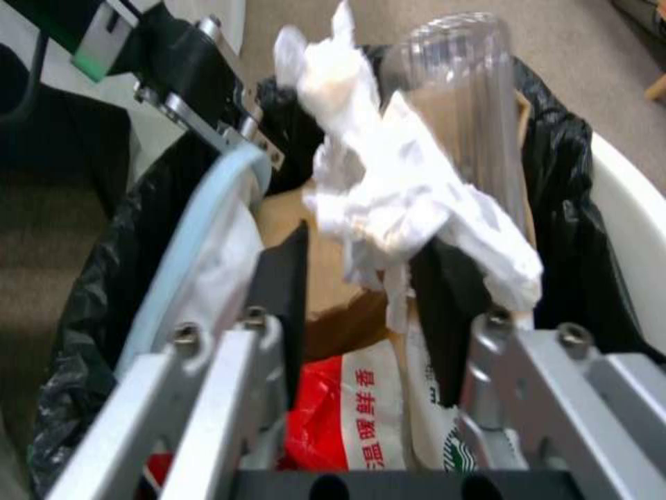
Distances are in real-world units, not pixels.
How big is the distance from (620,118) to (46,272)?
142.7cm

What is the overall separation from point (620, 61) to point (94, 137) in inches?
60.18

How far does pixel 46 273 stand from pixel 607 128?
134.3cm

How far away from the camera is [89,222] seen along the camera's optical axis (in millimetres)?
565

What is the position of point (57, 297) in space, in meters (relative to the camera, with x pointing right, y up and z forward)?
(-0.415, -0.054, 0.504)

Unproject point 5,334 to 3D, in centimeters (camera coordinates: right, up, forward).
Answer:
(-45.9, -8.9, 47.2)

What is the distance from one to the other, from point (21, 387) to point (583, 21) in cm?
174.0

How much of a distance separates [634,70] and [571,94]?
13.35 inches

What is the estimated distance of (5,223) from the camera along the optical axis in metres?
0.539

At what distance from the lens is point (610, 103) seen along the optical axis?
40.53 inches

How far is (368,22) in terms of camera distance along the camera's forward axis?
0.985m

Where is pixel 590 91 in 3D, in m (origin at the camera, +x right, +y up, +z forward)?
(0.801, 0.370, 1.043)

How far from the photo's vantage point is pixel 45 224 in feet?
1.806

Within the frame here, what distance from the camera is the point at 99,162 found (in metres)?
0.411

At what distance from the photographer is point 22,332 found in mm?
476

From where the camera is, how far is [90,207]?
575 millimetres

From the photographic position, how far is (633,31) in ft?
4.142
